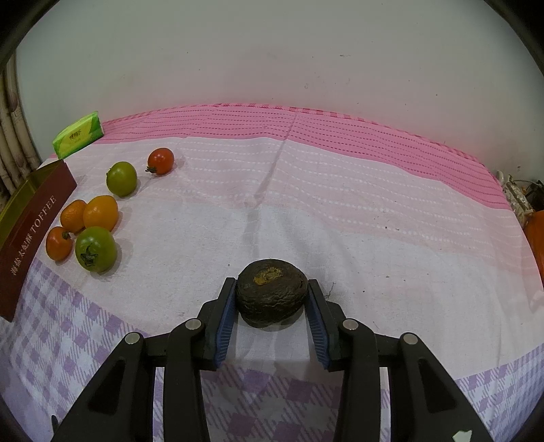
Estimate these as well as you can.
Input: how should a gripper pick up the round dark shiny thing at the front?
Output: grip both sides gently, it may slip or roll
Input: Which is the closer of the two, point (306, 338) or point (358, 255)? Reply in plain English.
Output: Out of point (306, 338) and point (358, 255), closest to the camera is point (306, 338).
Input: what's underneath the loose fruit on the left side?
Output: the fruit is sitting on a pale tablecloth with pink and purple borders.
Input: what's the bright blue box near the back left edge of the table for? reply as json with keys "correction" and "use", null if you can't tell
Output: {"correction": "the box near the back left edge is bright green, not blue", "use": null}
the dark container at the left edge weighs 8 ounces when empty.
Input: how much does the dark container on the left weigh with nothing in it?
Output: 8 ounces
